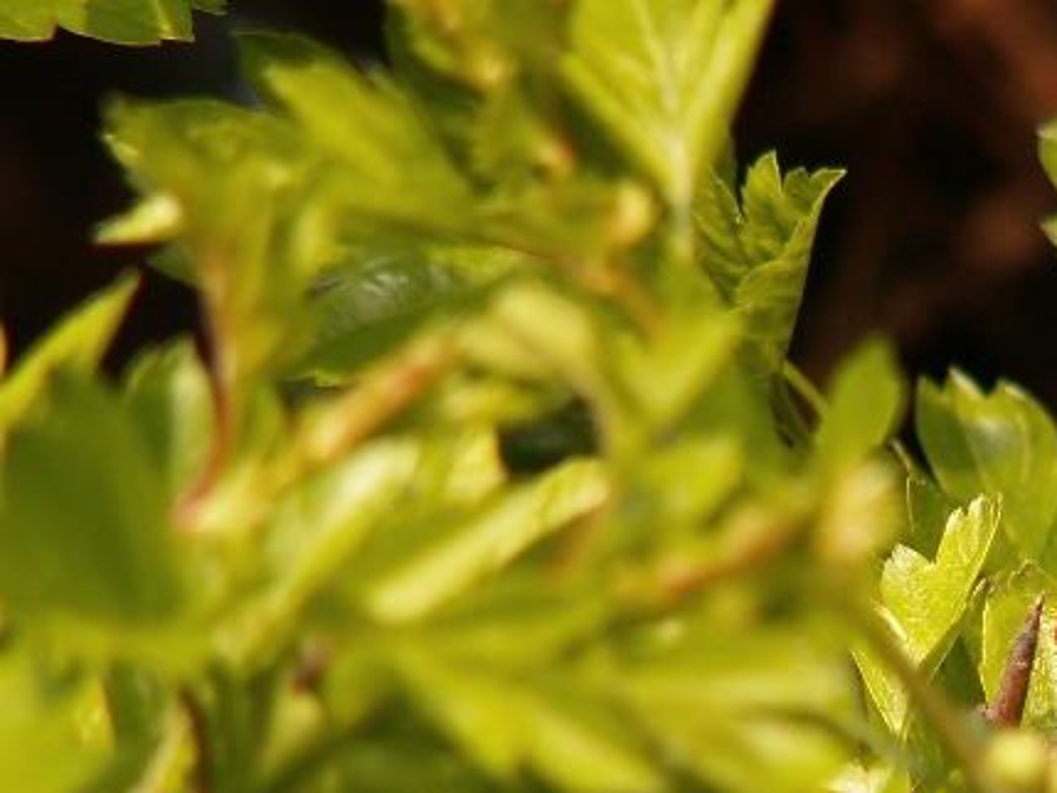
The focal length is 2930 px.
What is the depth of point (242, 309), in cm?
12.7
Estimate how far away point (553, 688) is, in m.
0.120
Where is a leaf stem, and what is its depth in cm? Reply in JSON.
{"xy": [939, 717], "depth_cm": 12.6}
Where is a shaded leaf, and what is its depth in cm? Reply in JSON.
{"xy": [762, 252], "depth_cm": 18.3}
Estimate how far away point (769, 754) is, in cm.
12.2
